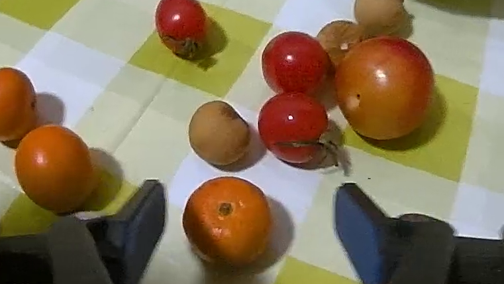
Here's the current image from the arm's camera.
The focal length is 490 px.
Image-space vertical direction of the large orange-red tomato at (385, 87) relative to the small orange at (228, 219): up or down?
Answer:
up
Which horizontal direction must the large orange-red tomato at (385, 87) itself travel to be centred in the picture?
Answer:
left
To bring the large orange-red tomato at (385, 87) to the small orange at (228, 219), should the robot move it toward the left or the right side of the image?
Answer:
left
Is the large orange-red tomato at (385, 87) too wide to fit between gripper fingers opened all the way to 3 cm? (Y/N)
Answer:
Y
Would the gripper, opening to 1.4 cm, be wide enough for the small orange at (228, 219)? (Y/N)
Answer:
N
